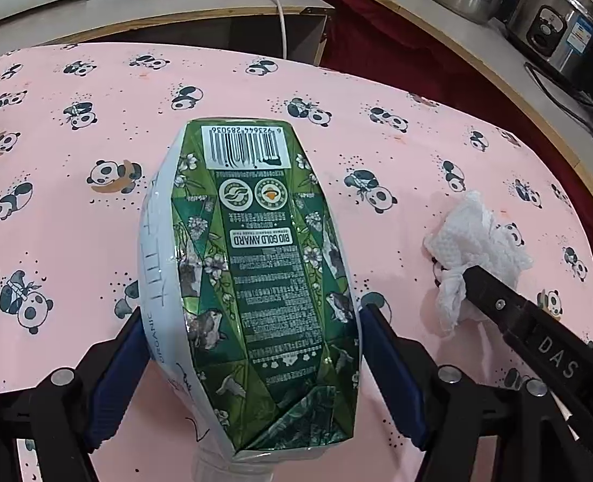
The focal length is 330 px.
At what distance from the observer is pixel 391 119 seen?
0.263m

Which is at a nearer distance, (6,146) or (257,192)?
(257,192)

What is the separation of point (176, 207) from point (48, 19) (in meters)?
0.512

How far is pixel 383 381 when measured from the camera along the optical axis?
0.097 meters

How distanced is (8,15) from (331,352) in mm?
638

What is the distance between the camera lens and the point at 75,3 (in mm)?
350

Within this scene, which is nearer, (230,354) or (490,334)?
(230,354)

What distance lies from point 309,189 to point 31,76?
0.304 metres

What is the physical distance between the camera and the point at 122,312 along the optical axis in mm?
137

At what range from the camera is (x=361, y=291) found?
0.172 m

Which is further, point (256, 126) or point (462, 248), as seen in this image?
point (462, 248)

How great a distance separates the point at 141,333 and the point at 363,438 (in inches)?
4.24

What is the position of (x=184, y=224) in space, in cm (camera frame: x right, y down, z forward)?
(-3.5, -0.5, 9.9)

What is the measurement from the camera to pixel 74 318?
0.421 feet

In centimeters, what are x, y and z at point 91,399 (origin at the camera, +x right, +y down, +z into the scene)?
(-4.8, 4.0, 6.4)

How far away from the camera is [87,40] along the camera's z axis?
31.5cm

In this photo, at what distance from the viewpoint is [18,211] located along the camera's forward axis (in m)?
0.147

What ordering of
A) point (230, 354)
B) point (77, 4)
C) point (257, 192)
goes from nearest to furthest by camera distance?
point (230, 354), point (257, 192), point (77, 4)

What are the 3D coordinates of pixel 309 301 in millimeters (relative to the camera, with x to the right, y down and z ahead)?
(4, 20, 108)

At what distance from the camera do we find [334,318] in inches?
4.34

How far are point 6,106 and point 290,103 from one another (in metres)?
0.254

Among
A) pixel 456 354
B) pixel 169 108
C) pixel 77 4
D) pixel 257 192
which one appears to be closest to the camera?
pixel 257 192

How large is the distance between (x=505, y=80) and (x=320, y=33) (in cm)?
34.8
